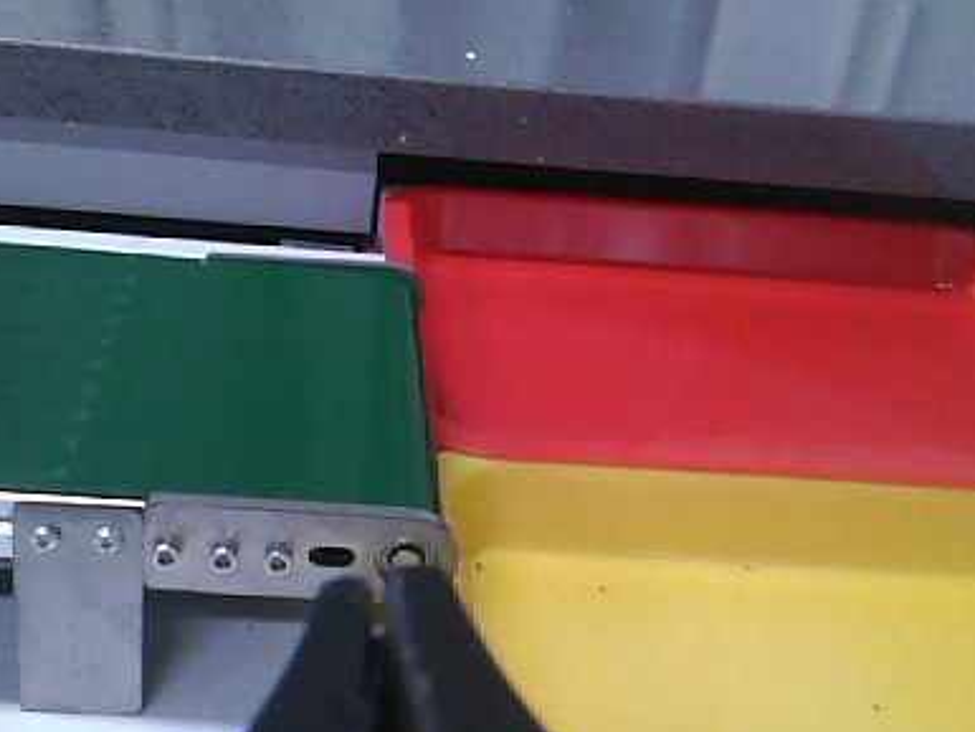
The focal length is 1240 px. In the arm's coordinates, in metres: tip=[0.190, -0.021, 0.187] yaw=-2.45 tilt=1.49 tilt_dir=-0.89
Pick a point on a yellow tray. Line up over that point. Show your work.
Yellow tray: at (895, 713)
Going straight down, the gripper lands: below the picture
Gap right in the picture ≈ 0.154 m
Gap up in the picture ≈ 0.196 m
Picture right, in the arm's axes = (cos(yaw), sin(yaw)) = (cos(-2.45), sin(-2.45)) = (-0.770, -0.638)
Picture up, in the arm's axes = (-sin(yaw), cos(yaw)) = (0.638, -0.770)
Move = gap right · picture right + gap up · picture up = 0.154 · (-0.770, -0.638) + 0.196 · (0.638, -0.770) = (0.006, -0.249) m
Goal = tip + move = (0.190, -0.021) + (0.006, -0.249) = (0.196, -0.270) m
Length of the move = √(0.006² + (-0.249)²) = 0.249 m
Lined up already (within 0.02 m)? 0.249 ≥ 0.02, so no
